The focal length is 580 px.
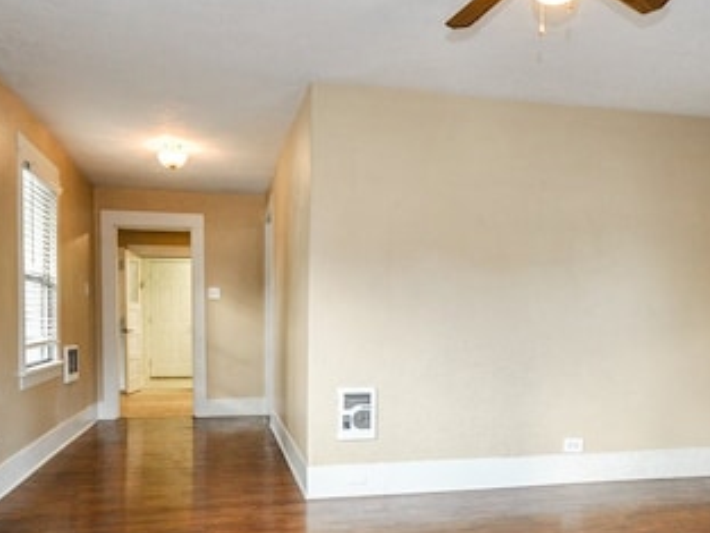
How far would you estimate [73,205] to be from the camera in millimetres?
5443

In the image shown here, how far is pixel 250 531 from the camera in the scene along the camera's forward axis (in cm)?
285

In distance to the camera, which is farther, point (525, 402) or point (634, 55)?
point (525, 402)

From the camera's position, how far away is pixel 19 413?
3801 millimetres

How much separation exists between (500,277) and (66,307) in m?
3.68

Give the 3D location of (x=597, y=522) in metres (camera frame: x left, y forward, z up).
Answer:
(-1.32, 2.93, -1.39)

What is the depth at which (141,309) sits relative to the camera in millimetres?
9238

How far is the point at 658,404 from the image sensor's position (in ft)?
12.5

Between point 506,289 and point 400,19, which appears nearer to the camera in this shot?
point 400,19

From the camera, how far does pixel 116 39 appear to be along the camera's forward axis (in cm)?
307

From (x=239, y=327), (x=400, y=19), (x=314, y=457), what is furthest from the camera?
(x=239, y=327)

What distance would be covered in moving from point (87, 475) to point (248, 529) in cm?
168

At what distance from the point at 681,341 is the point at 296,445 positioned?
9.10 ft

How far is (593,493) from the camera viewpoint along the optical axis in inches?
135

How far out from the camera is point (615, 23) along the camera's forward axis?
275cm

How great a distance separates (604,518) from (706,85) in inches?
103

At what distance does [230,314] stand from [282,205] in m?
2.08

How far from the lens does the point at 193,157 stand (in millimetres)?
5208

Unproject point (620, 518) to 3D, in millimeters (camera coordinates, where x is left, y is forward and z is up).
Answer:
(-1474, 2995, -1399)

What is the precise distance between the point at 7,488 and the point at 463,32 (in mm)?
3698

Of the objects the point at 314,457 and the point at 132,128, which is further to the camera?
the point at 132,128

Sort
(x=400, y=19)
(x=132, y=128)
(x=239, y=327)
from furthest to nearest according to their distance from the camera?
(x=239, y=327)
(x=132, y=128)
(x=400, y=19)

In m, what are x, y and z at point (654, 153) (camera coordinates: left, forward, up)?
(-2.07, 3.93, 0.76)
